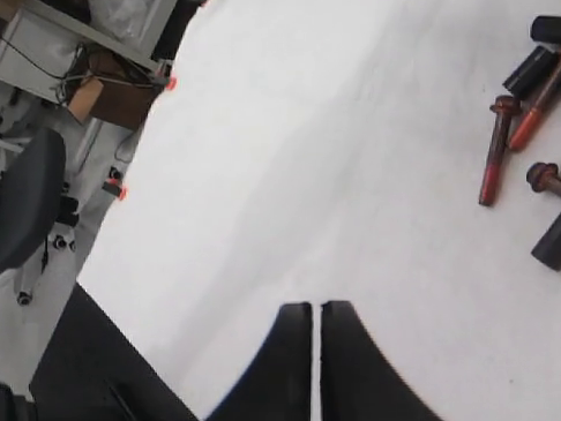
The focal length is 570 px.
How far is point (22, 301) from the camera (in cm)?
292.3
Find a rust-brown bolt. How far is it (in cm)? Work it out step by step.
Location: (506, 106)
Endpoints: (479, 203), (509, 96)
Span in the image = sqrt((509 - 479)^2 + (203 - 96)^2) = 111 px
True span: about 7.1 cm
Depth = focal length * true span / span in the image = 570 * 7.1 / 111 = 36.5 cm
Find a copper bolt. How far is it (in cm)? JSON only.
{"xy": [541, 177], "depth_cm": 33.1}
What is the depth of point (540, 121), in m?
0.357
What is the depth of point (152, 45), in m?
2.557
